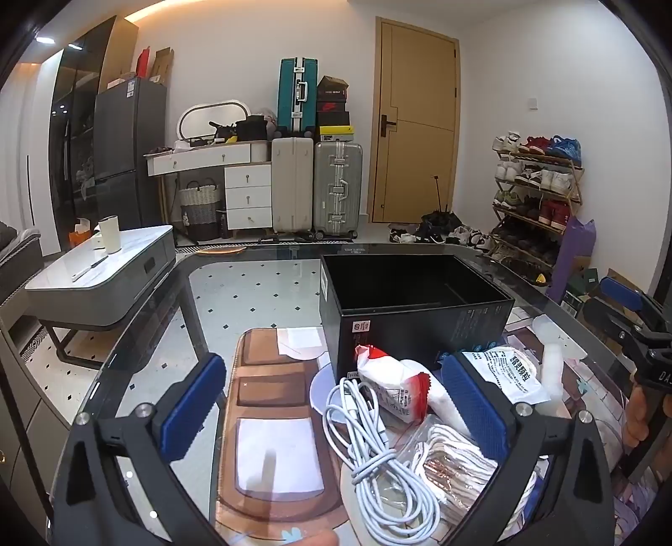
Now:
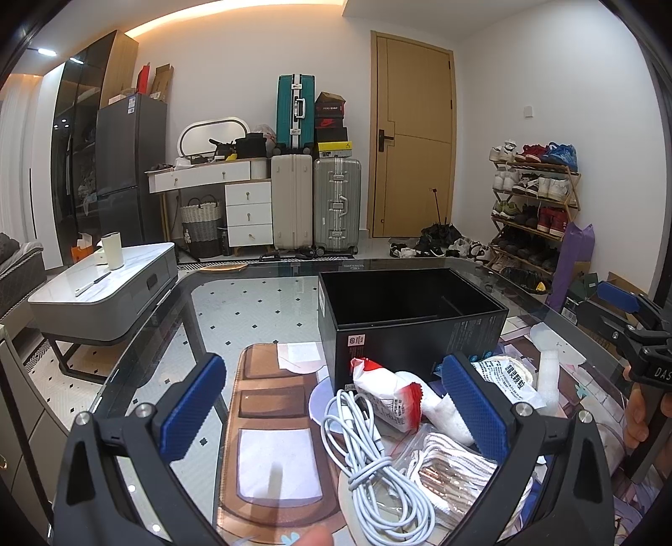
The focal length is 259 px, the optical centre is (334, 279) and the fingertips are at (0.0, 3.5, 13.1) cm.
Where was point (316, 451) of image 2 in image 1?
[317, 442]
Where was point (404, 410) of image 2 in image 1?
[410, 400]
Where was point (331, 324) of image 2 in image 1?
[334, 308]
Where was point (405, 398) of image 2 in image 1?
[411, 389]
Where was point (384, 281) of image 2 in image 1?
[387, 266]
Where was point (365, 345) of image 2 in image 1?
[370, 332]
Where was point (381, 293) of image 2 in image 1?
[384, 278]
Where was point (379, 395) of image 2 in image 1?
[384, 385]
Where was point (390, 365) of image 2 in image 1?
[394, 352]
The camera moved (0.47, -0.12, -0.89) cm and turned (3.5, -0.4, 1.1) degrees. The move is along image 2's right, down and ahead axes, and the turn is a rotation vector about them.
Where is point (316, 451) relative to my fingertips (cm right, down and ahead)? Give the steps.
In image 1: (317, 442)
Lens distortion: too large to triangulate
Depth ~ 15.9 cm
Right of the camera ~ -1.3 cm
Down from the camera ~ 12.7 cm
Offset = (right, down, depth) - fingertips = (-1.3, 12.7, 15.9) - (0.0, 3.5, 13.1) = (-1.3, 9.2, 2.8) cm
Would closing now pinch that exact spot? no
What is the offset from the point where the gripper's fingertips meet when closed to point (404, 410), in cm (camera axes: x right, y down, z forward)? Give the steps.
In image 1: (410, 400)
Lens distortion: large, but it has little effect on this depth
With the camera's turn undone = (410, 400) rotated by (-3.5, 0.4, -1.1) degrees = (417, 419)
Disparity in x = 417 - 404 = 13 px
Pixels from centre = 417 - 334 = 83 px
Depth = (focal length * move right - pixels from centre * move ahead) / disparity = (259 * 0.47 - 83 * (-0.89)) / 13 = (121.73 - (-73.87)) / 13 = 195.6 / 13 = 15.0 cm
Right of the camera ~ 4.6 cm
Down from the camera ~ 8.6 cm
Offset = (right, down, depth) - fingertips = (4.6, 8.6, 15.0) - (0.0, 3.5, 13.1) = (4.6, 5.1, 1.9) cm
Would closing now pinch that exact spot? no
